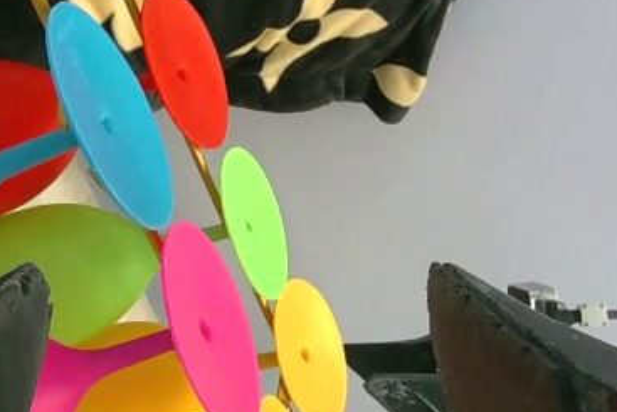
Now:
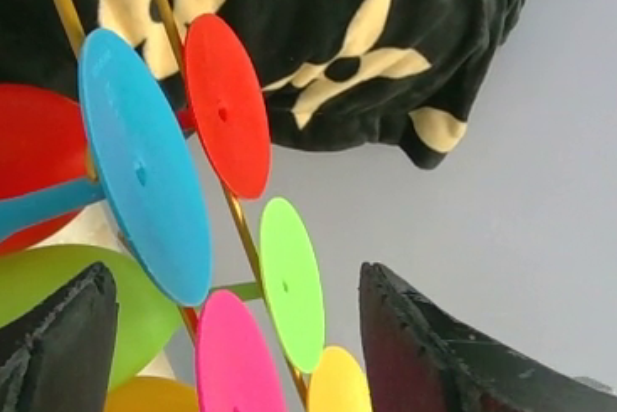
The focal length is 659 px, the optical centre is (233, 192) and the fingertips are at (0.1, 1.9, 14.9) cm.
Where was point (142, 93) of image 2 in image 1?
[103, 55]
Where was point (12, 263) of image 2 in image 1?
[5, 221]
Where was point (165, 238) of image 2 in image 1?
[130, 175]
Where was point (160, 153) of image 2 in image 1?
[122, 105]
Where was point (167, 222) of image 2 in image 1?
[131, 163]
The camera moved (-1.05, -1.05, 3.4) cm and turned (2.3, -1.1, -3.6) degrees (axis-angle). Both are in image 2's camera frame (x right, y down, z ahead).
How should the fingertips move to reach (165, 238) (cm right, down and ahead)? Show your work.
Match in image 1: (130, 175)
Lens distortion: small
Corrected for the turn = (130, 175) rotated by (-2.3, 1.1, 3.6) degrees = (143, 195)
Disparity in y = 195 − 238 = -43 px
Pixels from centre = 195 − 192 = 3 px
Depth = (focal length × move down − pixels from centre × move ahead) ÷ disparity = (659 × (-1.05) − 3 × 3.4) ÷ (-43) = (-691.95 − 10.2) ÷ (-43) = -702.15 ÷ (-43) = 16.3 cm
Right of the camera = (x − centre x) × depth ÷ focal length = (165 − 233) × 16.3 ÷ 659 = -1.7 cm
Down from the camera = (y − centre y) × depth ÷ focal length = (238 − 192) × 16.3 ÷ 659 = 1.1 cm
From the fingertips = (right, down, depth) − fingertips = (-1.7, 1.1, 16.3) − (0.1, 1.9, 14.9) = (-1.8, -0.8, 1.4) cm
Between the fingers? maybe
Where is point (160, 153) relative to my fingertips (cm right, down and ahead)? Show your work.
Match in image 1: (122, 105)
Lens distortion: small
Corrected for the turn = (122, 105) rotated by (-2.3, 1.1, 3.6) degrees = (140, 126)
Disparity in y = 126 − 153 = -27 px
Pixels from centre = 126 − 192 = -66 px
Depth = (focal length × move down − pixels from centre × move ahead) ÷ disparity = (659 × (-1.05) − (-66) × 3.4) ÷ (-27) = (-691.95 − (-224.4)) ÷ (-27) = -467.55 ÷ (-27) = 17.3 cm
Right of the camera = (x − centre x) × depth ÷ focal length = (160 − 233) × 17.3 ÷ 659 = -1.9 cm
Down from the camera = (y − centre y) × depth ÷ focal length = (153 − 192) × 17.3 ÷ 659 = -1.0 cm
From the fingertips = (right, down, depth) − fingertips = (-1.9, -1.0, 17.3) − (0.1, 1.9, 14.9) = (-2.0, -2.9, 2.4) cm
Between the fingers? no
